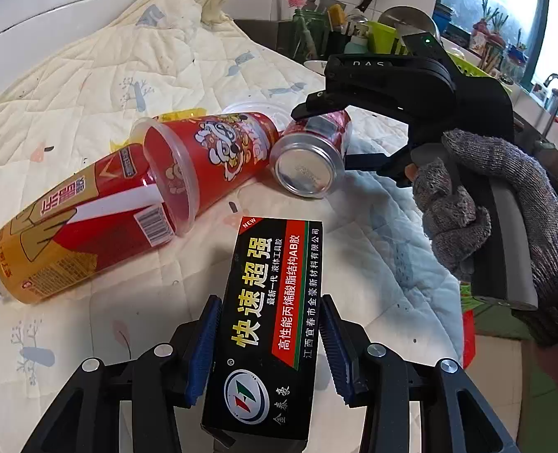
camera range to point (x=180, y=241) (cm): 18.4
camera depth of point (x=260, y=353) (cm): 9.2
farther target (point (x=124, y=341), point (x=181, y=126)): point (x=181, y=126)
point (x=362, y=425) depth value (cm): 11.3
